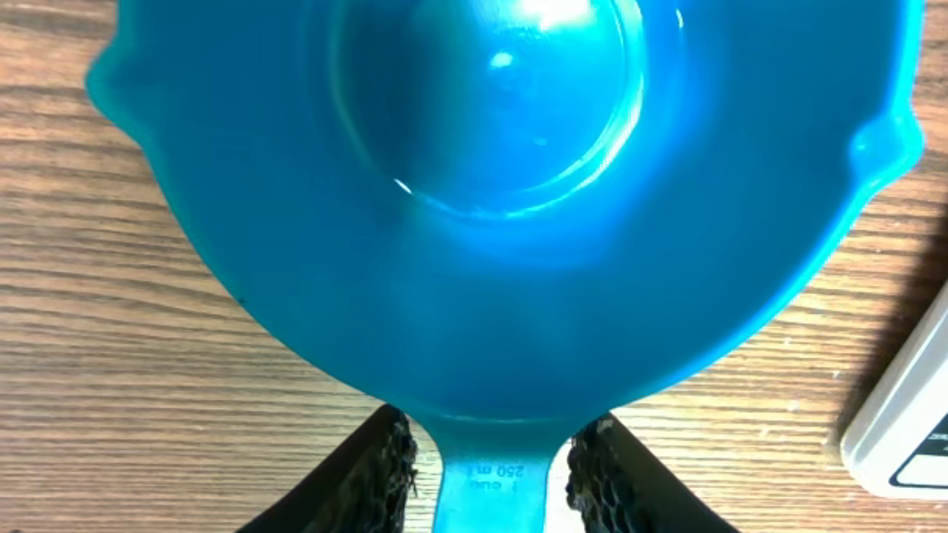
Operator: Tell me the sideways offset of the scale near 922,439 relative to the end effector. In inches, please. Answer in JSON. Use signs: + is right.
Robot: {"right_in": 4.2}
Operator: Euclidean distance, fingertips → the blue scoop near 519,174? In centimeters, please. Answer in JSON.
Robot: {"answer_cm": 5.1}
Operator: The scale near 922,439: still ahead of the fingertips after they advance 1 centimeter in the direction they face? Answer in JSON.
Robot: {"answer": true}
